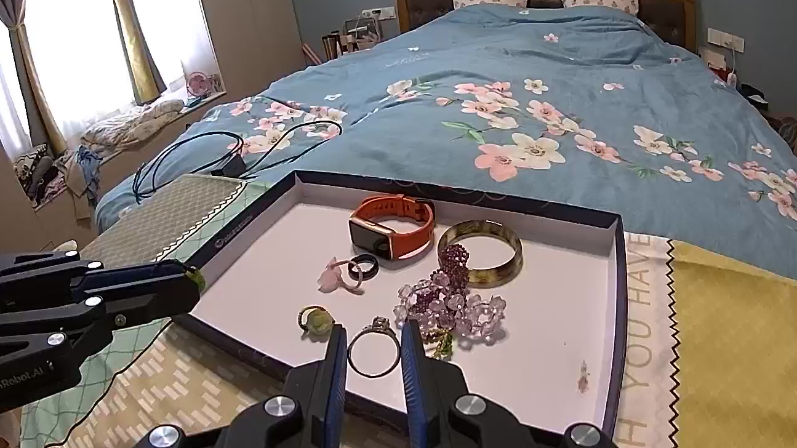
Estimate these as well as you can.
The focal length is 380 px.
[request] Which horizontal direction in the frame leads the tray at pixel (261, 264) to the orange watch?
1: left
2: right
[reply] 2
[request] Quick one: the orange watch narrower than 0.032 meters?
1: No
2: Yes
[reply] 1
